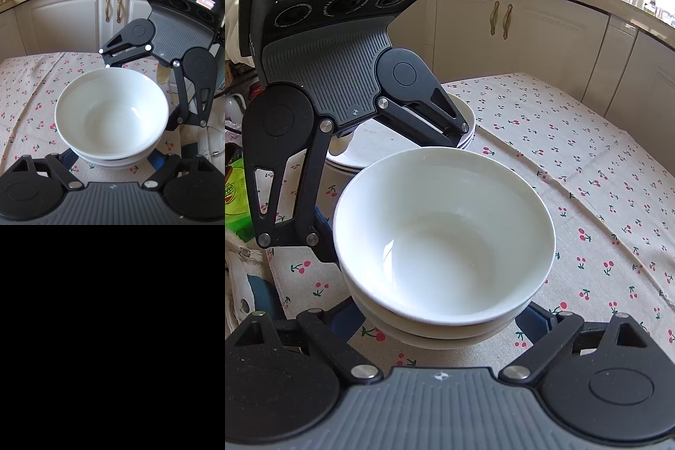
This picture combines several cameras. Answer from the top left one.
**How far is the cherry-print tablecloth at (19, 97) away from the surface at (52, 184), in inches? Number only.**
10.6

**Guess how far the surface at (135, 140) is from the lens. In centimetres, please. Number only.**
13.6

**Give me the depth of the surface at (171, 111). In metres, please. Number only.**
0.225

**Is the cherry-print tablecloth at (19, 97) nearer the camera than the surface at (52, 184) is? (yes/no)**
no

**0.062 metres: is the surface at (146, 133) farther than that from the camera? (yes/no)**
yes

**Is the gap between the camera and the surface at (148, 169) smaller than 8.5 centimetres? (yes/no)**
no

